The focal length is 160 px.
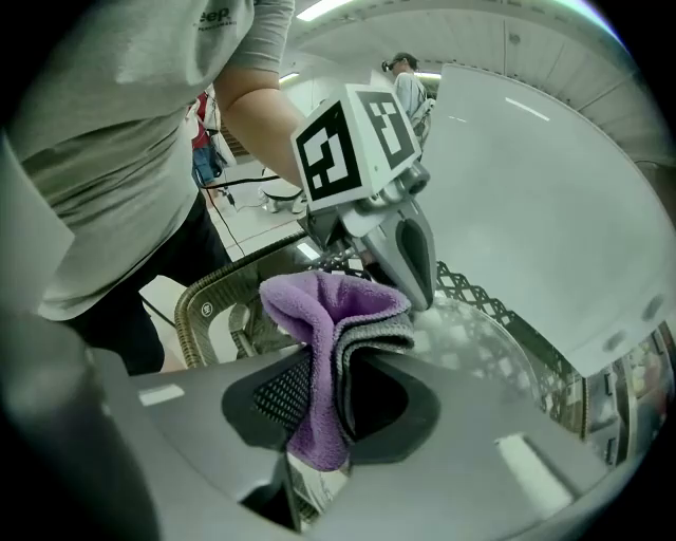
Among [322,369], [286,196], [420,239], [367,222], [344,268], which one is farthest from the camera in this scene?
[286,196]

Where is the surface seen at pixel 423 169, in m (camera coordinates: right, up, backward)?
(0.070, 0.079, -0.108)

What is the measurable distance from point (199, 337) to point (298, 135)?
21.0 centimetres

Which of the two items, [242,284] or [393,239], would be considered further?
[242,284]

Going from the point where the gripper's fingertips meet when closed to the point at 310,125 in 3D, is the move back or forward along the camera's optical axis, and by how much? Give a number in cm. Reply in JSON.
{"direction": "back", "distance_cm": 2.2}

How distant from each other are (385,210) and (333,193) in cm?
4.7

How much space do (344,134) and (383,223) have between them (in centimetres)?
7.2

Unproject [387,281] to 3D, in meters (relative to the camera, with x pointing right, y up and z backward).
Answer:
(0.045, -0.013, -0.137)

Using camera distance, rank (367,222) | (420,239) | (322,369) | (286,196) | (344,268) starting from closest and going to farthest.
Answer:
(322,369) → (367,222) → (420,239) → (344,268) → (286,196)

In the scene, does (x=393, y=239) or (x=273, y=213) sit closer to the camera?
(x=393, y=239)

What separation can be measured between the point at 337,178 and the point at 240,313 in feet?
0.533

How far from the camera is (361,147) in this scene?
0.232ft

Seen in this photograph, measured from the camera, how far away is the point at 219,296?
168mm

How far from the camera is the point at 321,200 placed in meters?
0.110

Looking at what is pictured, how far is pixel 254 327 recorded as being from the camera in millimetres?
149

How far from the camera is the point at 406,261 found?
13.1 cm

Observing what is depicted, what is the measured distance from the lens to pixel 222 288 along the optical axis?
0.173m

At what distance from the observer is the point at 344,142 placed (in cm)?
7.5

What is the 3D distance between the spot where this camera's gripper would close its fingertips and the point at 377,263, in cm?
7.4

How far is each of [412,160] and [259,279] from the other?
8.28 inches

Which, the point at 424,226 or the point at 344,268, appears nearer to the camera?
the point at 424,226

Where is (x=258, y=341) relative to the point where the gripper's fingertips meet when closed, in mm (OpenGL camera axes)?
(-70, -21, -33)

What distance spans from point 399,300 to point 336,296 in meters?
0.045

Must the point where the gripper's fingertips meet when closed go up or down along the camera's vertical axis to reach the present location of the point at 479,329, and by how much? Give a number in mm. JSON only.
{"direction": "down", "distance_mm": 29}

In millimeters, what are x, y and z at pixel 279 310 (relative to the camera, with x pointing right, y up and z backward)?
(-39, -30, -104)

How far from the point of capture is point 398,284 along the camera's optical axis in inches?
5.10

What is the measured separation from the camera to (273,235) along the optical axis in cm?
141.9
